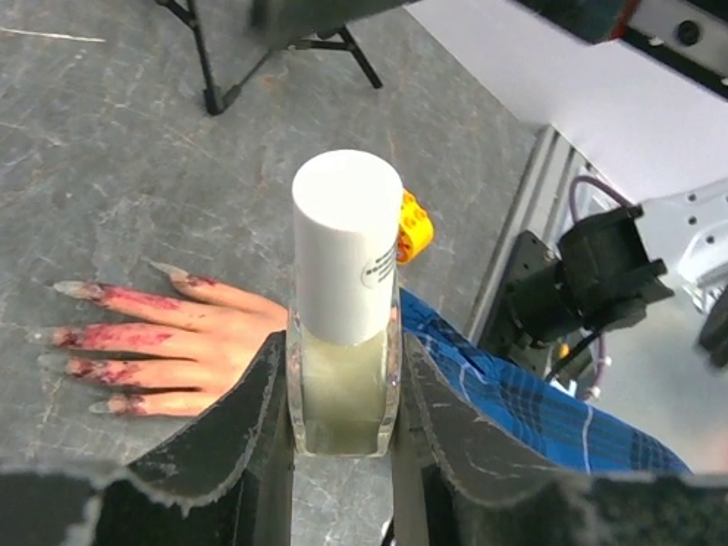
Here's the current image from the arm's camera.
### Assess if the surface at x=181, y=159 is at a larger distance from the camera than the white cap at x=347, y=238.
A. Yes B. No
A. Yes

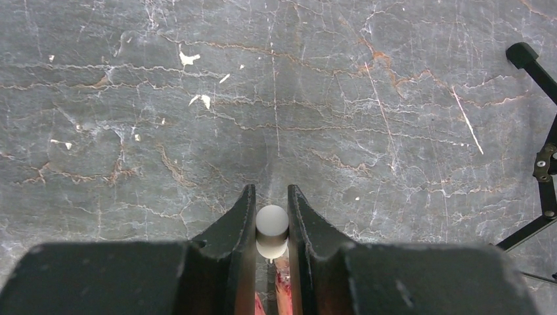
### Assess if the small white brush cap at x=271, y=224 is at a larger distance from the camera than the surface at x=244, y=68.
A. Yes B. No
B. No

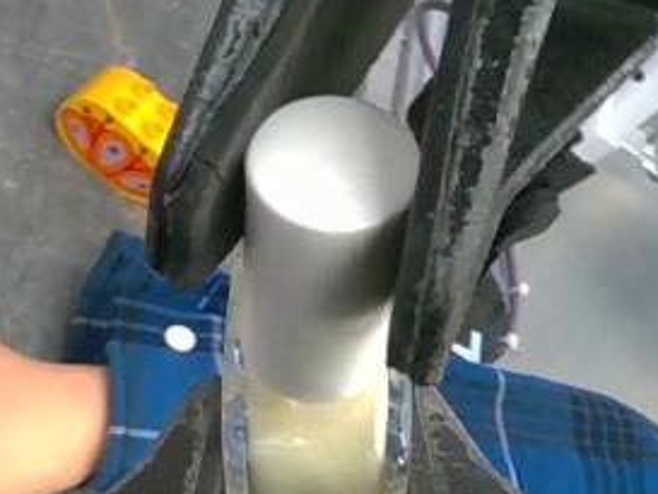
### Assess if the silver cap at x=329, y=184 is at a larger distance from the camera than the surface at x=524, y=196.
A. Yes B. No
B. No

